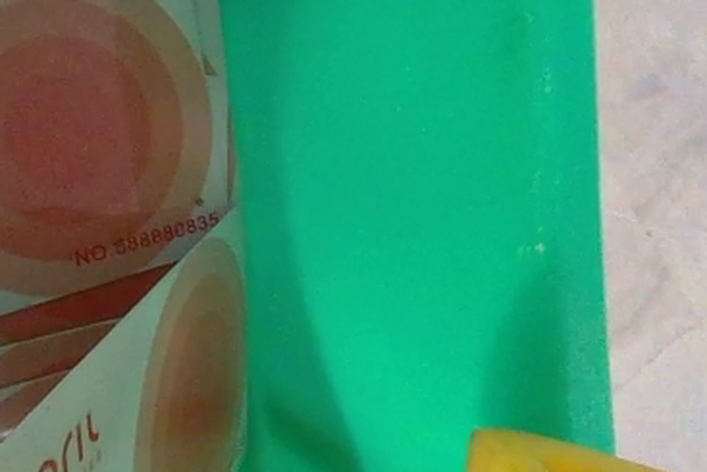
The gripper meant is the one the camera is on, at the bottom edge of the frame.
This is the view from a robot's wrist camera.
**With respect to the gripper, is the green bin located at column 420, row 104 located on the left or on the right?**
Right

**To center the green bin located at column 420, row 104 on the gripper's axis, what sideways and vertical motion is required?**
Right by 2.1 centimetres; up by 3.8 centimetres

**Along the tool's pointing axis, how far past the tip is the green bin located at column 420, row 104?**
2.7 centimetres

